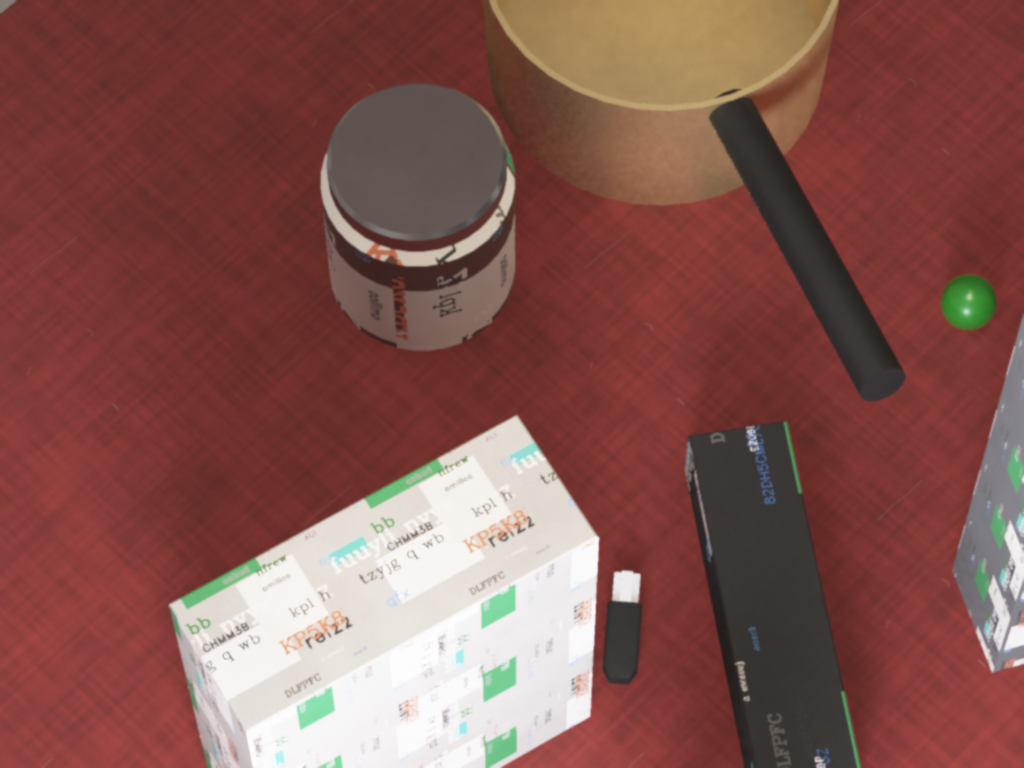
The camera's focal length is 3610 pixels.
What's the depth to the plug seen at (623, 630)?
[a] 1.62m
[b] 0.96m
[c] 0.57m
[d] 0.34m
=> a
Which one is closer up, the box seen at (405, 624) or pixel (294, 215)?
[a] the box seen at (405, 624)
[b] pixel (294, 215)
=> a
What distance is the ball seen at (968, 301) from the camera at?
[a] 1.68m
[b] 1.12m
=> a
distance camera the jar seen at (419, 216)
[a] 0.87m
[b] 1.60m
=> b
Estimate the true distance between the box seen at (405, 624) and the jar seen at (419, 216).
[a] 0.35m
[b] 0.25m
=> b
